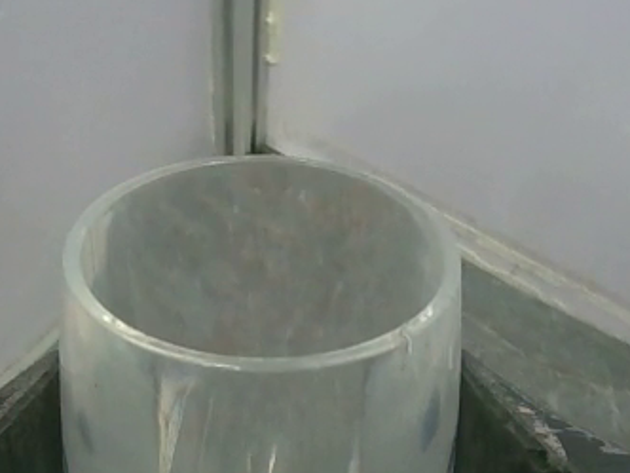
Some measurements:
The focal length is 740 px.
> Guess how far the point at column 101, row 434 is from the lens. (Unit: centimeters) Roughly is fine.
11
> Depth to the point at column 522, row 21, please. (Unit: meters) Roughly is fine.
0.43
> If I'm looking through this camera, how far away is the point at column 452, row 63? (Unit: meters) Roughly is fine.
0.47
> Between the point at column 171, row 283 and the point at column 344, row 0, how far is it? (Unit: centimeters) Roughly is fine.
38
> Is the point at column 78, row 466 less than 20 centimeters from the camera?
yes
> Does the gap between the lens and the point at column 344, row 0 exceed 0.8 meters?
no
